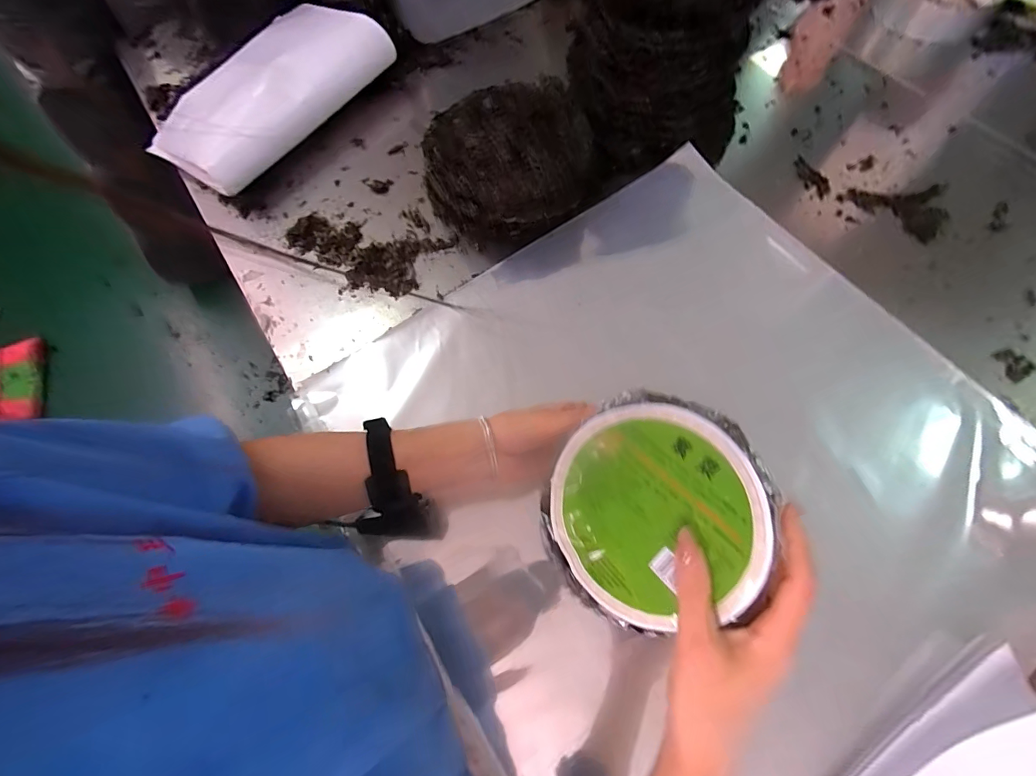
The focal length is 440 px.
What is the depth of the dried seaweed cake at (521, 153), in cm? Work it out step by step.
Opposite edges: (423, 163), (597, 164)
Real span ≈ 22.7 cm
Span in pixels = √((597 - 423)² + (164 - 163)²) = 174 px
Depth = focal length × real span / span in pixels = 440 × 22.7 / 174 = 57.4 cm
